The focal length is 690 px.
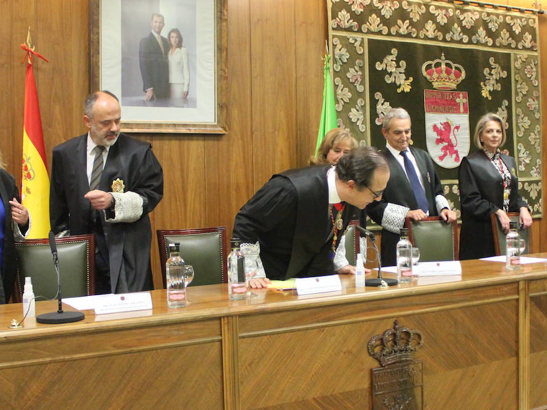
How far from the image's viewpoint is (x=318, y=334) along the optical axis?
218cm

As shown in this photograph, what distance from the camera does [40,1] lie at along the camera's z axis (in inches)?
154

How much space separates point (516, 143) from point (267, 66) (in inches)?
90.4

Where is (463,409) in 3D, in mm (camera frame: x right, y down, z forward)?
(686, 741, 2466)

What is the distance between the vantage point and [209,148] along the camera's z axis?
4.36 meters

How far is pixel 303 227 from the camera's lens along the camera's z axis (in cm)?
265

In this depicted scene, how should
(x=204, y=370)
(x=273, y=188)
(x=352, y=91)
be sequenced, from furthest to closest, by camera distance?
(x=352, y=91) > (x=273, y=188) > (x=204, y=370)

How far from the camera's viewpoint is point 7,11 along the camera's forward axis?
12.6 ft

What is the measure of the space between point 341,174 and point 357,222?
256 millimetres

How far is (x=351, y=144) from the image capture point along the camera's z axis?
3.69 m

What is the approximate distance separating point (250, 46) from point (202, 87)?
480 mm

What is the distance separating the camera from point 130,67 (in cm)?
409

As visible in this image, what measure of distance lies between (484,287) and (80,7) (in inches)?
110

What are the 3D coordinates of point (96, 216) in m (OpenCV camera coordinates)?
(-0.79, 0.05, 3.11)

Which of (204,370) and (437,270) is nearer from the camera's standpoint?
(204,370)

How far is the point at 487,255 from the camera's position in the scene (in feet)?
13.4

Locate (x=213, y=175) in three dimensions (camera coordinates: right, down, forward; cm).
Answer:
(-38, -19, 439)

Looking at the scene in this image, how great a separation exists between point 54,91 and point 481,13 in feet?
11.0

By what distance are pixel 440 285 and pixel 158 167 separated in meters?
1.47

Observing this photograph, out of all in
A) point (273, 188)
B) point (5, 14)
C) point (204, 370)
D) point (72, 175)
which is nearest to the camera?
point (204, 370)

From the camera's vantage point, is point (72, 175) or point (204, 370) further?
point (72, 175)

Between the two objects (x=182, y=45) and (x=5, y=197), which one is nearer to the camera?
(x=5, y=197)

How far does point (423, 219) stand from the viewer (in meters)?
3.71
